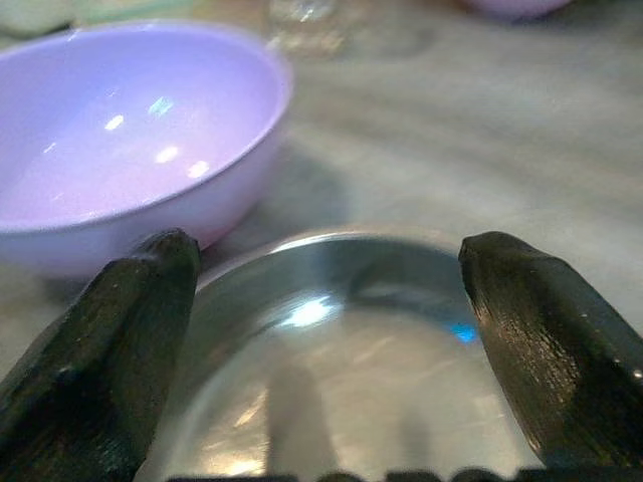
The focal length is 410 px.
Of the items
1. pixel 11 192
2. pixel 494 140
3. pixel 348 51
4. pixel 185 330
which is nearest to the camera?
pixel 185 330

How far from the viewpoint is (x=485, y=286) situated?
0.087 meters

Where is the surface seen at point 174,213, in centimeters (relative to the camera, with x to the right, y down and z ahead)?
(-4.1, -0.6, 11.4)

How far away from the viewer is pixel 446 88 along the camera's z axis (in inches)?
10.90

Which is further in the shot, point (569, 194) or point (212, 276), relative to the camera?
point (569, 194)

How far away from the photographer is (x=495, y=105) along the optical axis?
0.259m

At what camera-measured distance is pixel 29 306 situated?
167 mm

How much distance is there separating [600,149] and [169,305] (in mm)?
243

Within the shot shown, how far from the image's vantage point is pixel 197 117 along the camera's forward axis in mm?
207

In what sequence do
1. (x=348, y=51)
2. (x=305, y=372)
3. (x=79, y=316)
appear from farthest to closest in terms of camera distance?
1. (x=348, y=51)
2. (x=305, y=372)
3. (x=79, y=316)

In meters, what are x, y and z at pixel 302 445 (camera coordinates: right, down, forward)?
(-0.006, 0.063, 0.122)

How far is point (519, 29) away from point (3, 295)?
1.304 ft

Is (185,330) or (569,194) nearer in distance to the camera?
(185,330)

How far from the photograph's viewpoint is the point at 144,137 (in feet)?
0.684

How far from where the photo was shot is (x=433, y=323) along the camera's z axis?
0.145 m

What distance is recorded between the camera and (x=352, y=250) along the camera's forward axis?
149mm

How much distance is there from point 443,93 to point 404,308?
180 millimetres

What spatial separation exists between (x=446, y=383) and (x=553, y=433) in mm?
67

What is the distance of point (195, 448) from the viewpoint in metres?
0.125

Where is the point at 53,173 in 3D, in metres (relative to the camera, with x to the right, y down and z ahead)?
(-0.126, -0.029, 0.191)

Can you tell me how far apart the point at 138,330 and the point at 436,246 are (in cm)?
10.3

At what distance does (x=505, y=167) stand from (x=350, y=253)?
11.8cm

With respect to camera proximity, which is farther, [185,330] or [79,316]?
[185,330]
